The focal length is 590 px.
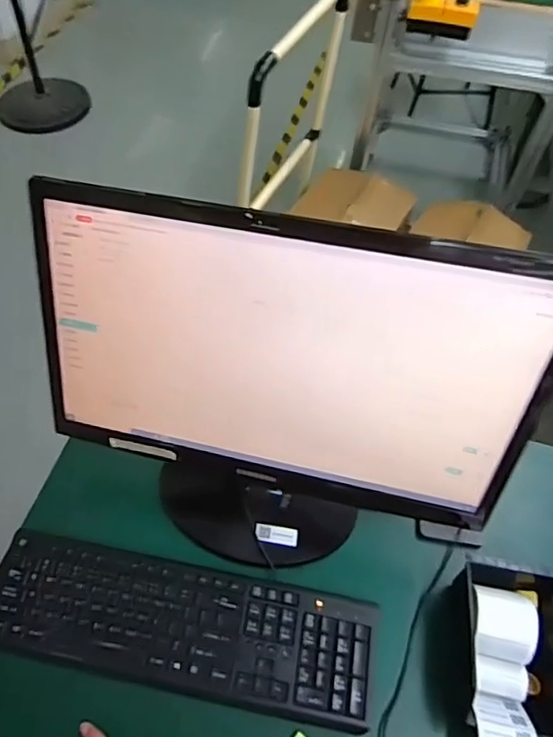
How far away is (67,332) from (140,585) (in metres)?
0.31

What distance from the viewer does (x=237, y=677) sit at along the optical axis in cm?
64.0

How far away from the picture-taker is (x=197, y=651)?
64.9cm

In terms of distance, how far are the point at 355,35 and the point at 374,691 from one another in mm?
1732

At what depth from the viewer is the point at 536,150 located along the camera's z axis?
186.9 centimetres

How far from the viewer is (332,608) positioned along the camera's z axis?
27.09 inches

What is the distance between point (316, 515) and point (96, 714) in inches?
13.80

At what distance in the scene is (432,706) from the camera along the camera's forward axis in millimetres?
663

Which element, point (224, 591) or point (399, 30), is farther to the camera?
point (399, 30)

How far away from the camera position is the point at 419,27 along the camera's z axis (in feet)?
5.44

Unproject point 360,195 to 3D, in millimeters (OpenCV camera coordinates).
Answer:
(247, -530, 1871)

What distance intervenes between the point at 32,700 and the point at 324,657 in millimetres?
327

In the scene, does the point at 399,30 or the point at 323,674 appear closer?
the point at 323,674

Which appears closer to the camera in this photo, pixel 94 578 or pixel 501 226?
pixel 94 578

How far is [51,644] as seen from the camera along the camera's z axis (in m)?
0.64

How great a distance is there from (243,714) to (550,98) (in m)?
1.86

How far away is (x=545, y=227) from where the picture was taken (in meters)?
2.18

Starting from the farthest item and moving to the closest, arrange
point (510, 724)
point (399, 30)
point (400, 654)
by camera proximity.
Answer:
1. point (399, 30)
2. point (400, 654)
3. point (510, 724)

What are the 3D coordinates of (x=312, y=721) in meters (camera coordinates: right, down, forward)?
(0.036, 0.380, 0.625)

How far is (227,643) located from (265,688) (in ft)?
0.20

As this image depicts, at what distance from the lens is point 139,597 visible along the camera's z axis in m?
0.67

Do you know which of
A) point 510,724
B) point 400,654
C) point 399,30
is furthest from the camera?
point 399,30

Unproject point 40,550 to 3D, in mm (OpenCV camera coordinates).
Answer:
(-294, 226, 689)
